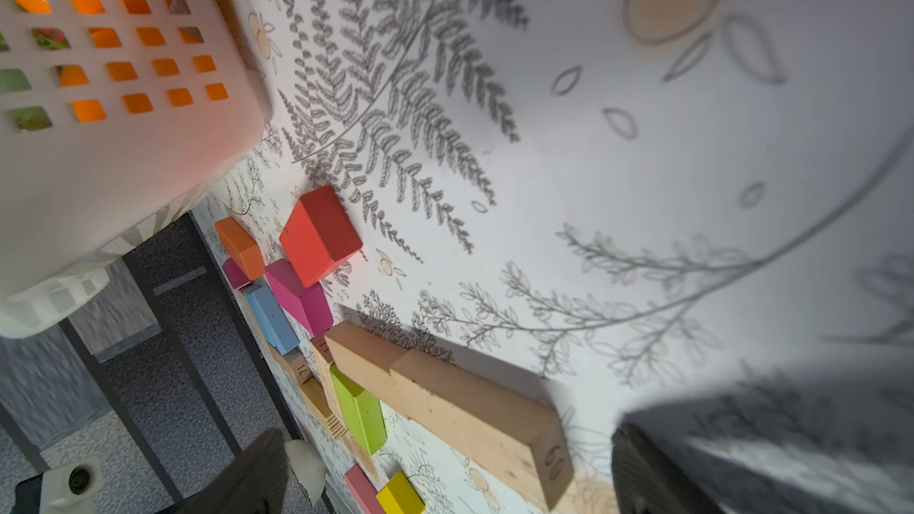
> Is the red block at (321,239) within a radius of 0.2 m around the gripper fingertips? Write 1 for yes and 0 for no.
1
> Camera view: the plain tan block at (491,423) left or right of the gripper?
Right.
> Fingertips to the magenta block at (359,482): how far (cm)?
34.4 cm.
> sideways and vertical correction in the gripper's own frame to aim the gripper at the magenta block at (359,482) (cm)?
Left: 8.8 cm and down: 28.6 cm.
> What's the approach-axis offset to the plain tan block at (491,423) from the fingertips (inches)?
0.7 in.
